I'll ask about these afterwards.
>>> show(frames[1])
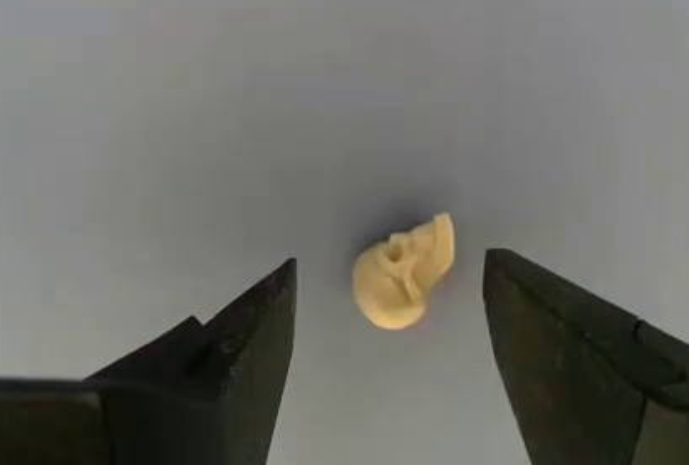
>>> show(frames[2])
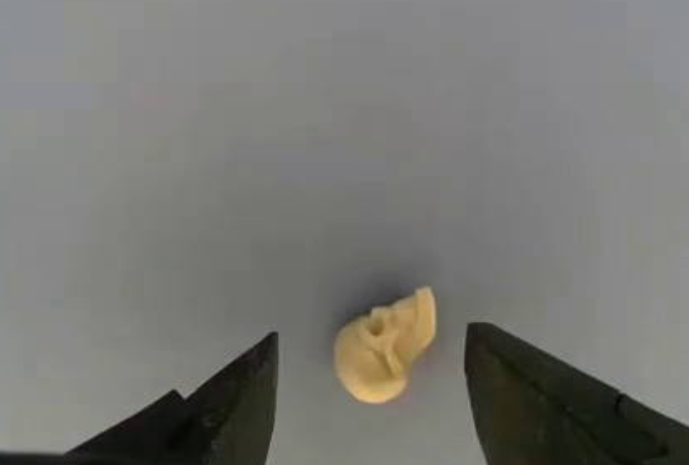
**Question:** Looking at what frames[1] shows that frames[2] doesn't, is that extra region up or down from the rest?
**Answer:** down

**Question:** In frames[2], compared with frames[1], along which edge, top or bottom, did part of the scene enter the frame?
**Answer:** top

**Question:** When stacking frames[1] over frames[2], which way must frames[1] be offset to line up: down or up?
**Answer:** down

